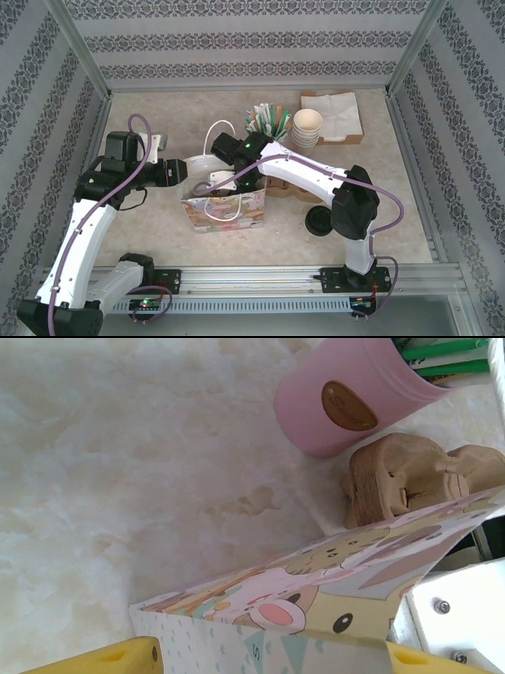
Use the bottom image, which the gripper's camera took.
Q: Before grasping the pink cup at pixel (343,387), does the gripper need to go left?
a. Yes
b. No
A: b. No
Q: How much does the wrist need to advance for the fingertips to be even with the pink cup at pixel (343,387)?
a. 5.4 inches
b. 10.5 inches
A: b. 10.5 inches
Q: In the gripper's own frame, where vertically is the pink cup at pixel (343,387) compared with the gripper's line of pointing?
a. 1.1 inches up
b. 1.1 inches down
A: a. 1.1 inches up
